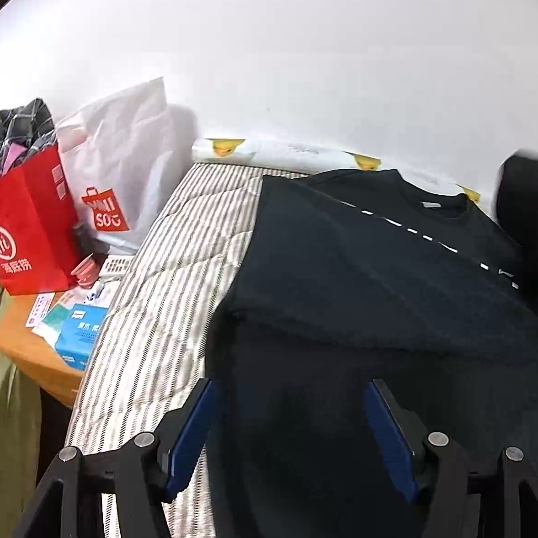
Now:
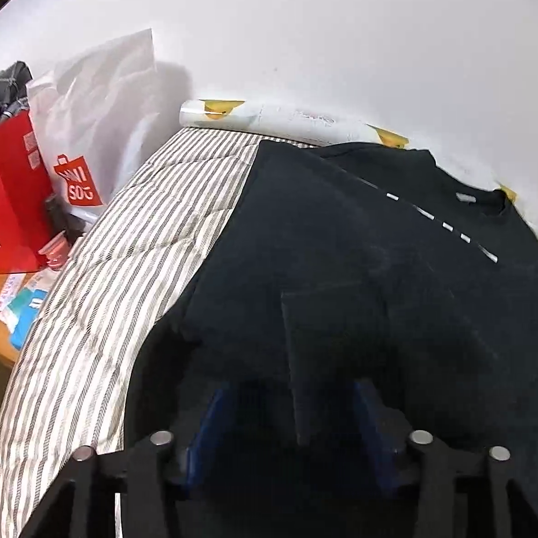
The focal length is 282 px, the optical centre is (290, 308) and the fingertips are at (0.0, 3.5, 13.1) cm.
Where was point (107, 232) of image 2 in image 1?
[157, 250]
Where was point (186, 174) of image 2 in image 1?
[209, 204]
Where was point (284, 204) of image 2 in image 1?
[288, 226]
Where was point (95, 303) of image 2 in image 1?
[159, 301]
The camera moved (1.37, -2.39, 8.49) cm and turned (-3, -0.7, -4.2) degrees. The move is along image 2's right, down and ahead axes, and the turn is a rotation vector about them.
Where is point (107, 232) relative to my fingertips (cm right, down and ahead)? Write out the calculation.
In image 1: (157, 250)
Lens distortion: too large to triangulate
Depth by eye ≈ 18.7 cm
Right of the camera ≈ -14.8 cm
Down from the camera ≈ -6.1 cm
Offset = (right, down, depth) − fingertips = (-14.8, -6.1, 18.7) − (0.0, 3.5, 13.1) = (-14.8, -9.6, 5.6) cm
Between the fingers? no
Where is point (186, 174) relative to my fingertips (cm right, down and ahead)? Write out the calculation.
In image 1: (209, 204)
Lens distortion: too large to triangulate
Depth by eye ≈ 24.7 cm
Right of the camera ≈ -10.4 cm
Down from the camera ≈ -13.5 cm
Offset = (right, down, depth) − fingertips = (-10.4, -13.5, 24.7) − (0.0, 3.5, 13.1) = (-10.4, -17.0, 11.6) cm
Between the fingers? no
